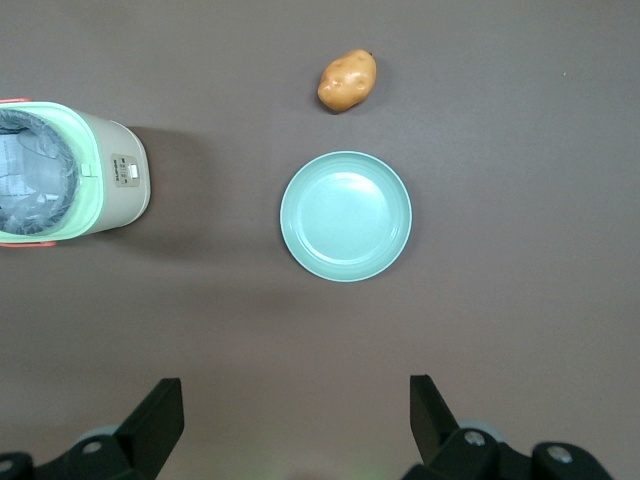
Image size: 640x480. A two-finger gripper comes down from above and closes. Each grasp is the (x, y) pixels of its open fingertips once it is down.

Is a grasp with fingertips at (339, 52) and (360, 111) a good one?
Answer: Yes

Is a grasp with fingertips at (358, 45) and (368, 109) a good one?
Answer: Yes

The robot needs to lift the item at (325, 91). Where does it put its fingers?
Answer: [[333, 56], [361, 110]]

